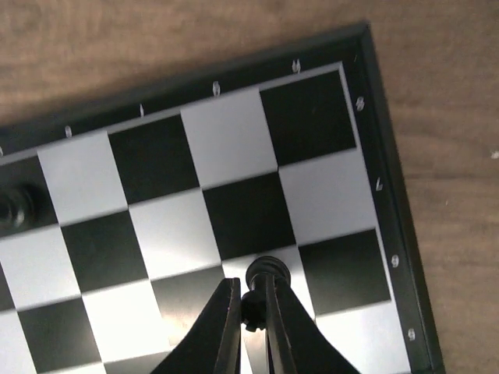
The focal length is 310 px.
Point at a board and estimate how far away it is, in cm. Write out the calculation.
Position in the image: (161, 185)
Edges: (30, 198), (406, 198)
Size in the image = 406 - 30 = 376 px
Actual size ~ 15.4 cm
Depth = focal length * actual size / size in the image = 310 * 15.4 / 376 = 12.7 cm
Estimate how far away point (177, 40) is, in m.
0.134
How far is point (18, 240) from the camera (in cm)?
12.9
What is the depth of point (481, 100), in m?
0.127
